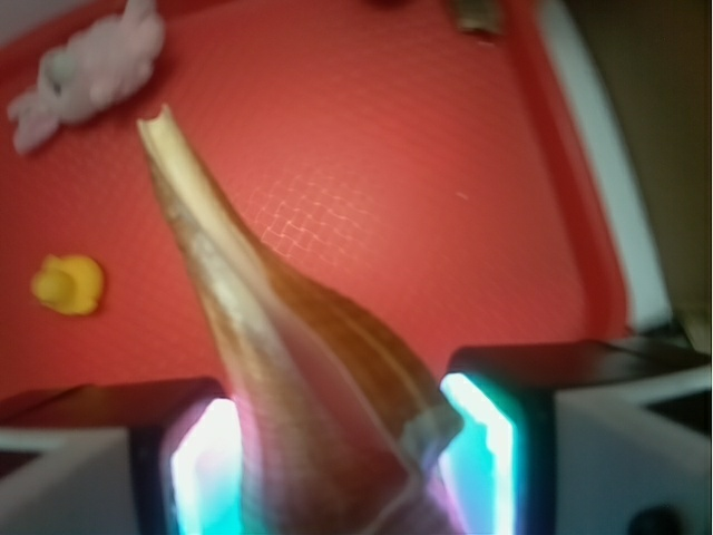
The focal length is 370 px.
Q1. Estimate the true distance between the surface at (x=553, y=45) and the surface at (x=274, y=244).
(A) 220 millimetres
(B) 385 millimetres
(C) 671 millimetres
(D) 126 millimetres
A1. (A) 220 millimetres

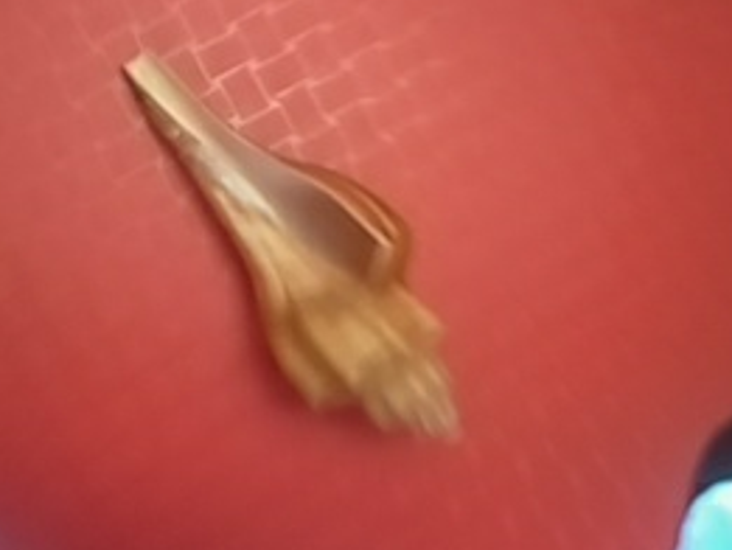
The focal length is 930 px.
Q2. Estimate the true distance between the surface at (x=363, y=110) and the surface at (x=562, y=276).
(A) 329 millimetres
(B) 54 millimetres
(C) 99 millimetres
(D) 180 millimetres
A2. (B) 54 millimetres

